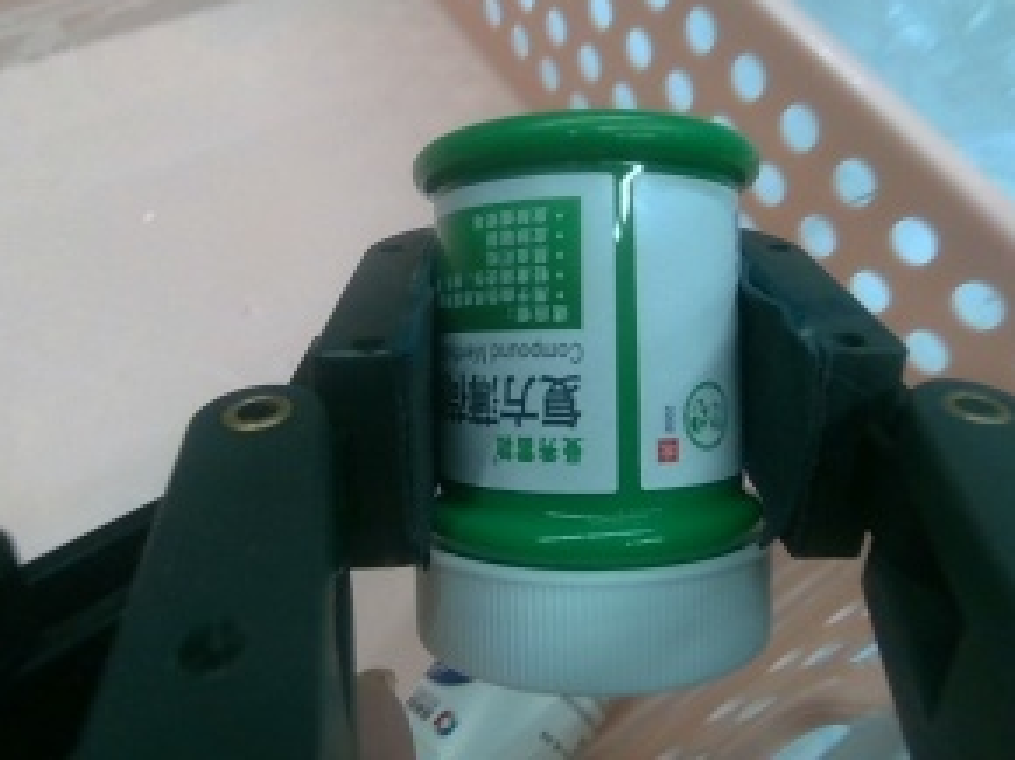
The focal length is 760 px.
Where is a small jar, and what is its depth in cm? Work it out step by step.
Position in the image: (593, 590)
Endpoints: (593, 113), (593, 695)
Size in the image = 695 - 113 = 582 px
True size ≈ 6.2 cm
Distance from the camera = focal length × true size / size in the image = 760 × 6.2 / 582 = 8.1 cm
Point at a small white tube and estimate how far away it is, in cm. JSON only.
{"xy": [481, 719], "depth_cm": 12.6}
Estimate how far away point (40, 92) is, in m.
0.22
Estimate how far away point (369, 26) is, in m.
0.24
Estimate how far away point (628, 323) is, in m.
0.08
